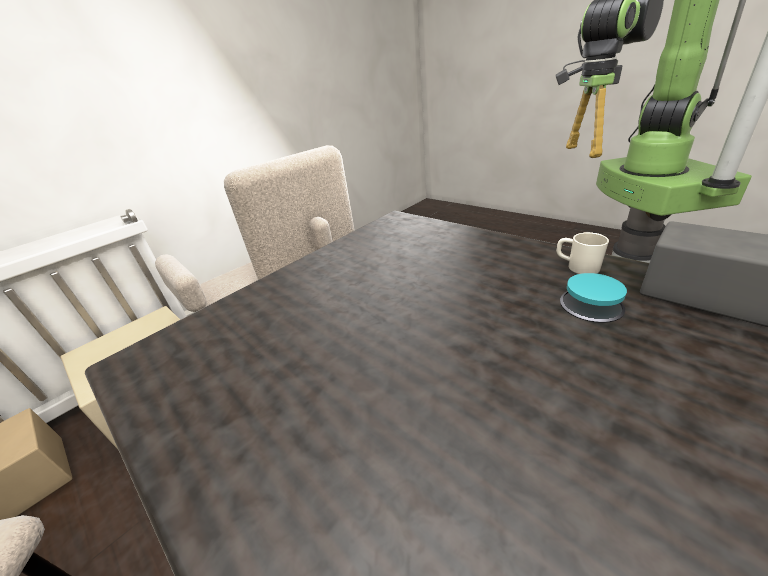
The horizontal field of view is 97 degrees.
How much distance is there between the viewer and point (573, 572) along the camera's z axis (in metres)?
0.380

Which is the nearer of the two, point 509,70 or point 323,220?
point 323,220

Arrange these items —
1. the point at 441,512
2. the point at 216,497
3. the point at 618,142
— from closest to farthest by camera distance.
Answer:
the point at 441,512, the point at 216,497, the point at 618,142

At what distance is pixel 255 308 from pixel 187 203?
4.884ft

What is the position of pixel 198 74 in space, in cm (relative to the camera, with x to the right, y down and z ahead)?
(-101.8, -117.1, 186.7)

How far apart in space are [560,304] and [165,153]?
2.081m

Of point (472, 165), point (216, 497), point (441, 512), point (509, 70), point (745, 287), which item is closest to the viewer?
point (441, 512)

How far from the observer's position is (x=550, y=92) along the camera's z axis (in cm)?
251.3

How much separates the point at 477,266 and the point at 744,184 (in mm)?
938

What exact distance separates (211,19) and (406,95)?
169.8 cm

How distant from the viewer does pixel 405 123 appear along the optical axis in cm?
316.4

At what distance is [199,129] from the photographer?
6.390 feet

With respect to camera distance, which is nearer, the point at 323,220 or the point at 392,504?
the point at 392,504

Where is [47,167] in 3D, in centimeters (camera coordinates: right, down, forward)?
(-153.1, -54.8, 154.8)

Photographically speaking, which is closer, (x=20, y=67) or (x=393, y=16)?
(x=20, y=67)

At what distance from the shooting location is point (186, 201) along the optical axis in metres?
2.007

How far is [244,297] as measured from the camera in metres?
0.957

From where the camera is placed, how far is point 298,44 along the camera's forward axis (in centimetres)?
222.0

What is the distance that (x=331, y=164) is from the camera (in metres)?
1.534

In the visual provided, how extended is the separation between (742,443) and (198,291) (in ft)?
4.675

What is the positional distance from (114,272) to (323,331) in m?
1.421

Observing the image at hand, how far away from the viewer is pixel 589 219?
2739 mm

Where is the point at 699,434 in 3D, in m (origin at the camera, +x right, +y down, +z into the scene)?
(0.456, 0.212, 0.492)
